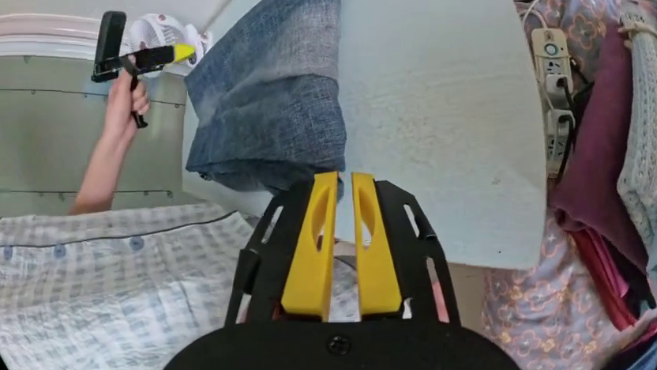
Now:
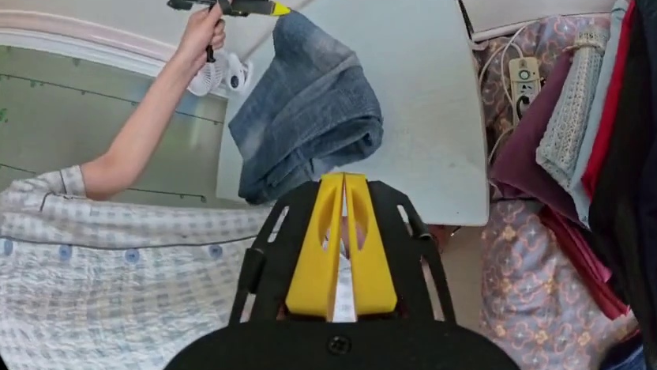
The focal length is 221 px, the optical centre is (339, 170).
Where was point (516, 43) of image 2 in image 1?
[537, 11]
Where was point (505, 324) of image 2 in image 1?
[512, 331]
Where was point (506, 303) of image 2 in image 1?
[515, 311]
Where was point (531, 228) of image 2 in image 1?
[550, 234]
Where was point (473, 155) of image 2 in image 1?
[529, 168]
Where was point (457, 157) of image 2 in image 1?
[505, 169]
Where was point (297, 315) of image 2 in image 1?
on the gripper
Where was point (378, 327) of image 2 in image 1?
on the gripper
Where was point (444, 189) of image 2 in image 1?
[481, 215]
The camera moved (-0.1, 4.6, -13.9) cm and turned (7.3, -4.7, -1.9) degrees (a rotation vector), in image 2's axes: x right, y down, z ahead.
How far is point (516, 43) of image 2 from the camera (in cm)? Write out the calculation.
Match in image 1: (537, 11)
Lens distortion: too large to triangulate
Depth by eye ≈ 44.4 cm
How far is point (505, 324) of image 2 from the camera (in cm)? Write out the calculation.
Match in image 1: (512, 331)
Lens distortion: too large to triangulate
Depth by eye ≈ 41.1 cm
